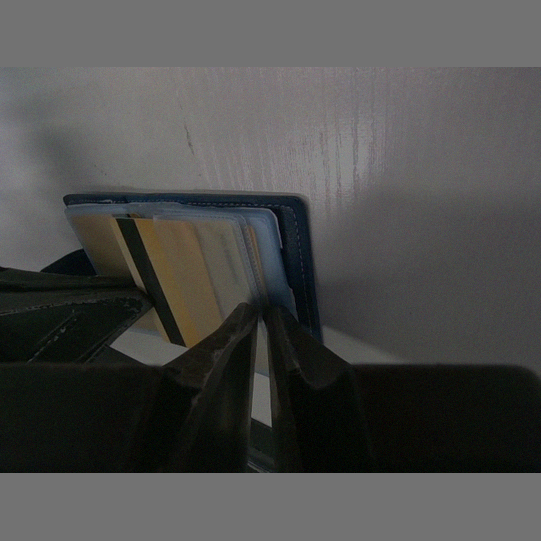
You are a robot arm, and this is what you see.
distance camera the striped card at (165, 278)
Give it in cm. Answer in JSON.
{"answer_cm": 16.9}
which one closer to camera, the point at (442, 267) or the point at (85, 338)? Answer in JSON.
{"answer": "point at (442, 267)"}
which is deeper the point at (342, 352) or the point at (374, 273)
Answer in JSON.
{"answer": "point at (342, 352)"}
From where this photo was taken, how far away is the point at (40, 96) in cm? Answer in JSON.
{"answer_cm": 16.7}
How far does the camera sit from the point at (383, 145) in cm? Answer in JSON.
{"answer_cm": 9.4}
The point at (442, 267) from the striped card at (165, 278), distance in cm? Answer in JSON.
{"answer_cm": 12.7}
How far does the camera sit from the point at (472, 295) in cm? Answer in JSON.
{"answer_cm": 10.5}
